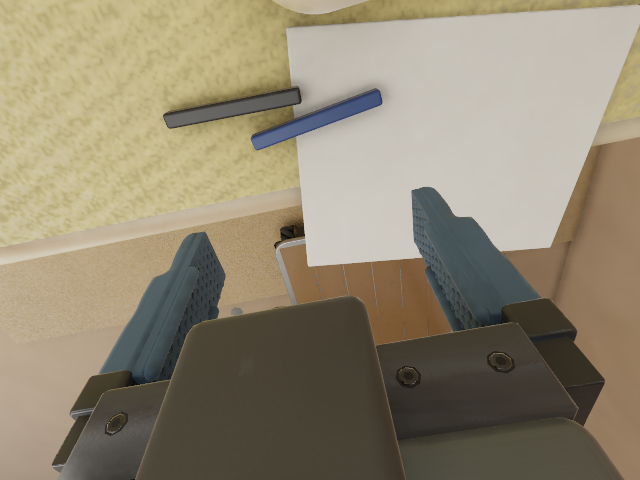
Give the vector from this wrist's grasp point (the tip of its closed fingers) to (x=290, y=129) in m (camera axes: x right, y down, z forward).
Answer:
(-0.016, -0.071, 0.060)

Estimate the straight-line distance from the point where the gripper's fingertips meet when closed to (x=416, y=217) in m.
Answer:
0.048

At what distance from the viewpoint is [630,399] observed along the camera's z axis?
111.4cm

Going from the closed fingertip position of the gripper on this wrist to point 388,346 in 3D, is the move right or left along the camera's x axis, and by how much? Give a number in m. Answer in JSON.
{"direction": "right", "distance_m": 0.018}

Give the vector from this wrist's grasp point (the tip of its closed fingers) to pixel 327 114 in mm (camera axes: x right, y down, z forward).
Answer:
(9, -79, 56)

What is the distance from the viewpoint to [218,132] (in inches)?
9.03

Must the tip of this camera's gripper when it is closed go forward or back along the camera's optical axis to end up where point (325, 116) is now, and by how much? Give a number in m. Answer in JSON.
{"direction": "forward", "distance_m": 0.057}

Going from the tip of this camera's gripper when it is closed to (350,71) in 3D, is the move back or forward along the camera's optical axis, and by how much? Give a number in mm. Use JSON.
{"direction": "forward", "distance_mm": 53}

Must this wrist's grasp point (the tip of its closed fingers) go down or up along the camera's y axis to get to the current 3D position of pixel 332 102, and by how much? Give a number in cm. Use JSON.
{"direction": "up", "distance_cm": 8.9}

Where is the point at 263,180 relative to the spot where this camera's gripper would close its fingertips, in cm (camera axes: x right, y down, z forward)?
(-3.9, -4.3, 9.2)

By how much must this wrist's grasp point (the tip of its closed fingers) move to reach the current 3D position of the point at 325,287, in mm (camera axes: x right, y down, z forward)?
(22, 160, 943)

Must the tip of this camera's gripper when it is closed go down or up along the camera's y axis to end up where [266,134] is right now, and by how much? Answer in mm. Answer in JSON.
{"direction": "up", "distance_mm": 68}

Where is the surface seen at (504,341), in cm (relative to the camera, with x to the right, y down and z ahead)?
(3.7, 2.1, 6.7)

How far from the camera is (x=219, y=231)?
1117mm

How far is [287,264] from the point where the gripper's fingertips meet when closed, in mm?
887

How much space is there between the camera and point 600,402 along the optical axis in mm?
1261

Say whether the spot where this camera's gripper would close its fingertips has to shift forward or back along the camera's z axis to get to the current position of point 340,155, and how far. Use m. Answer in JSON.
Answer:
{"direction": "forward", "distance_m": 0.082}

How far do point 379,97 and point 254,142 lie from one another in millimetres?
86
